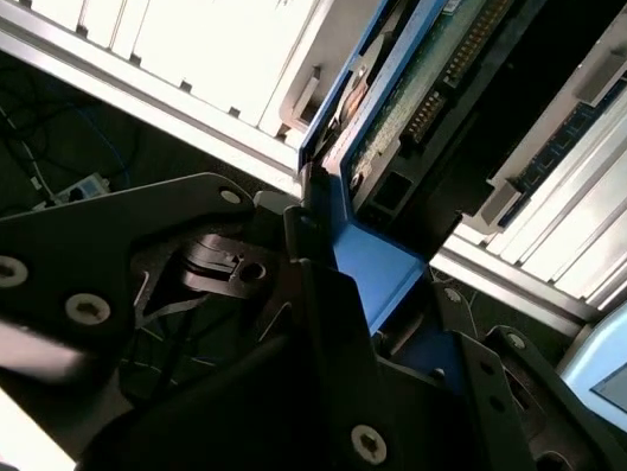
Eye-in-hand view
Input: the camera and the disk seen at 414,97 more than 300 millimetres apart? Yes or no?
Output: no
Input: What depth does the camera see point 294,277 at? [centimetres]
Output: roughly 9.6 centimetres
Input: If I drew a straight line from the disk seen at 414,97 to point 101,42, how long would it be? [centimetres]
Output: roughly 30.0 centimetres
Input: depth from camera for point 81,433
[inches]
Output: roughly 2.5 inches
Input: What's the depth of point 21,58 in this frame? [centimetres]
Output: roughly 34.7 centimetres
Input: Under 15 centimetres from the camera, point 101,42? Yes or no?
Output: no
